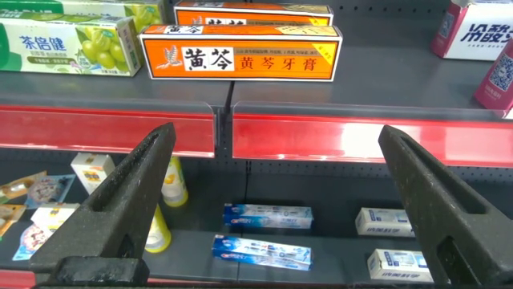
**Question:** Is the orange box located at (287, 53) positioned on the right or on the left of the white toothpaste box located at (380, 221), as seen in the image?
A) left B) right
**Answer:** A

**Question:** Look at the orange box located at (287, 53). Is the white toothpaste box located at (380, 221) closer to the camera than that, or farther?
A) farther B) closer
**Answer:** A

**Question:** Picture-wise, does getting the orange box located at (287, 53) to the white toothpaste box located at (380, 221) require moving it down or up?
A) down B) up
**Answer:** A

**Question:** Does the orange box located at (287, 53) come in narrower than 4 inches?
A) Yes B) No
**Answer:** A

